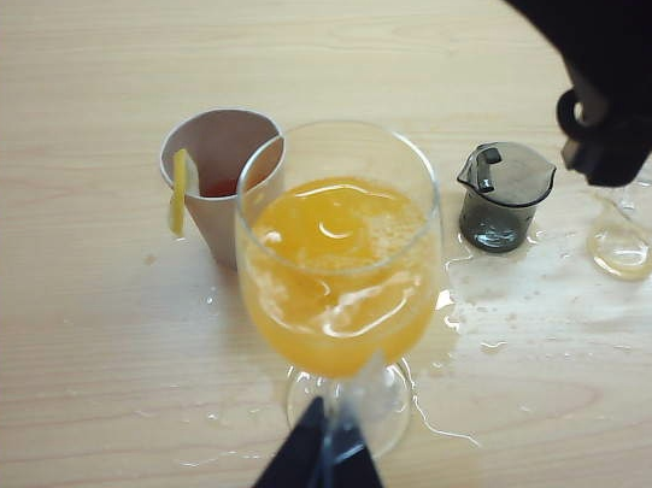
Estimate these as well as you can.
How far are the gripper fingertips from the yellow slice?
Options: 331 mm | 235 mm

235 mm

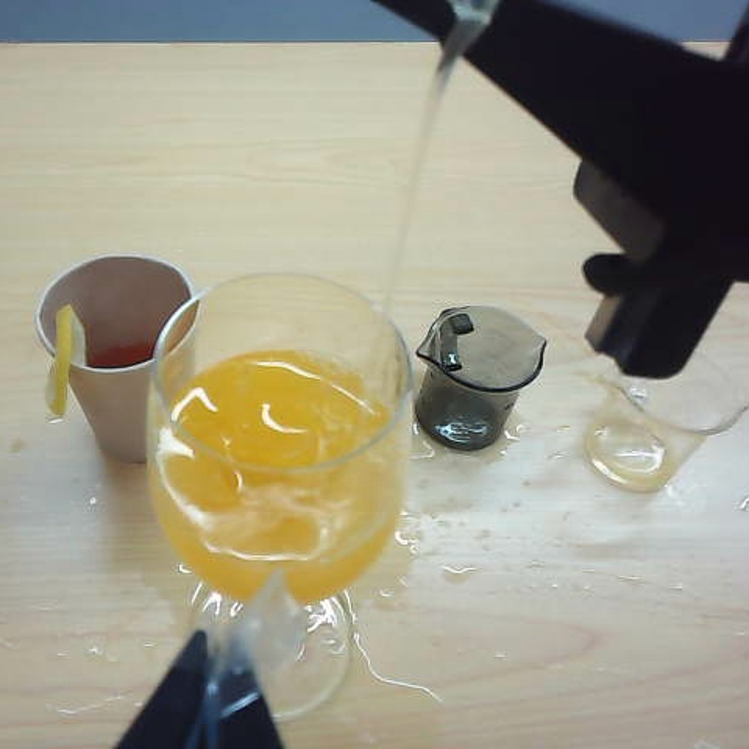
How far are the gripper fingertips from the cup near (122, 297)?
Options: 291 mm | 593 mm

291 mm

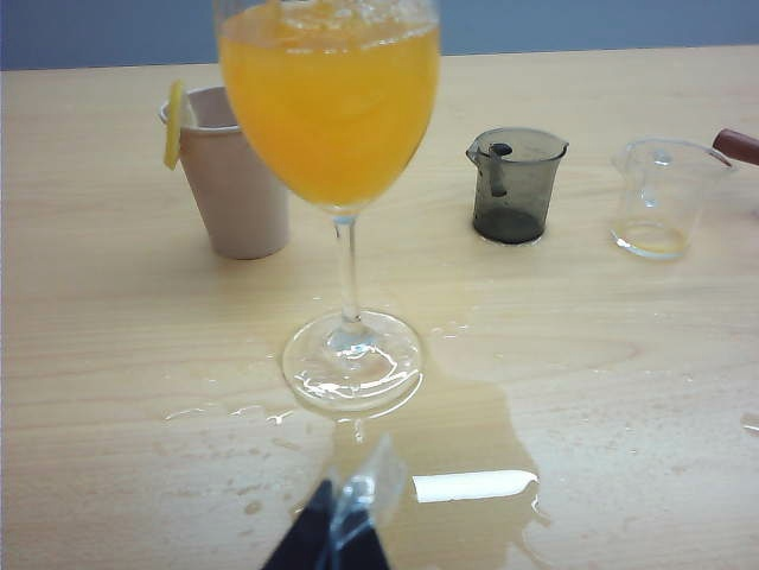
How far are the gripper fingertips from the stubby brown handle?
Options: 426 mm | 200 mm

426 mm

